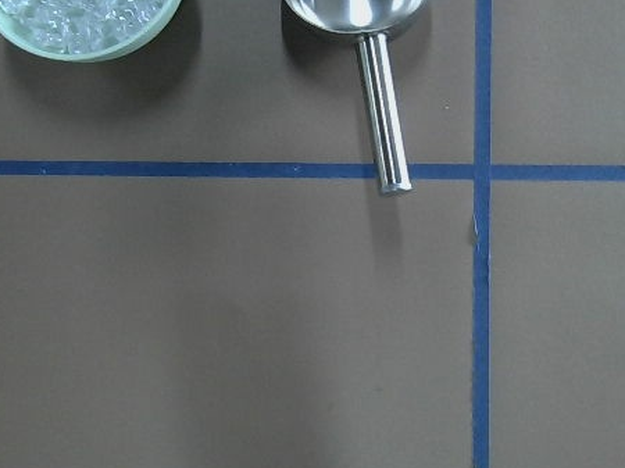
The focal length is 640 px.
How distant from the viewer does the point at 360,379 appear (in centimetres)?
41.0

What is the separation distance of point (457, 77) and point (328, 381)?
0.21 m

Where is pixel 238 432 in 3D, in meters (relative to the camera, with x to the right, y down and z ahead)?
(-0.047, 0.126, 0.415)

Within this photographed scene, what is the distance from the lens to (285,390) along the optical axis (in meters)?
0.41

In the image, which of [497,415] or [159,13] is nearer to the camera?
[159,13]

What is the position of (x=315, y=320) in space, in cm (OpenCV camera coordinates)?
(0.2, 5.5, 41.3)

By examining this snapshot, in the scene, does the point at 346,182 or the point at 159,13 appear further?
the point at 346,182

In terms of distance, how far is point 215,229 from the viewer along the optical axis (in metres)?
0.42

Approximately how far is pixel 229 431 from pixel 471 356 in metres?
0.16

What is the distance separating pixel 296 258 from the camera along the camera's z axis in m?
0.41

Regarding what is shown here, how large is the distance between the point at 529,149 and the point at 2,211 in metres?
0.35

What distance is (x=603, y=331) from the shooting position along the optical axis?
1.318 ft

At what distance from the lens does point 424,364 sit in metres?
0.41

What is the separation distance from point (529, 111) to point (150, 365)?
292mm

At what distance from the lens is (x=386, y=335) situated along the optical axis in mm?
410

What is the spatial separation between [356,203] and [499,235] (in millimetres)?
91

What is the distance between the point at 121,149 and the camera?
1.387ft

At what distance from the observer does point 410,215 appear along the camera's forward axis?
1.345 feet

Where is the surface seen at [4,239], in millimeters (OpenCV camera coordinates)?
(-206, 4, 427)

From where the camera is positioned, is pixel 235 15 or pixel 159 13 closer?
pixel 159 13

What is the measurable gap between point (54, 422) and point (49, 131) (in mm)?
193
